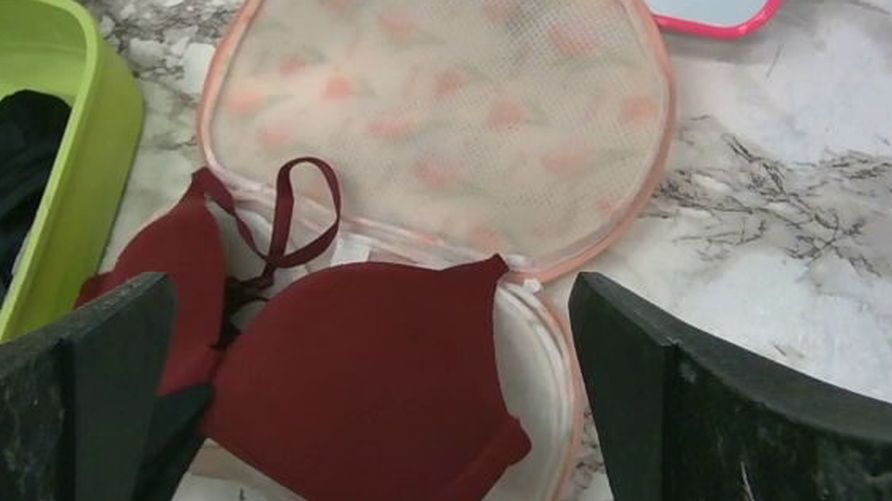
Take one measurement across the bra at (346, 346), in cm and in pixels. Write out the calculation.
True size ≈ 24.6 cm
Edge pixels: (141, 230), (528, 449)
Apparent size = √((528 − 141)² + (449 − 230)²) = 445 px
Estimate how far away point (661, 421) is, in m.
0.098
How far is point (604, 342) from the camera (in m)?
0.125
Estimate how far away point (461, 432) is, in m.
0.324
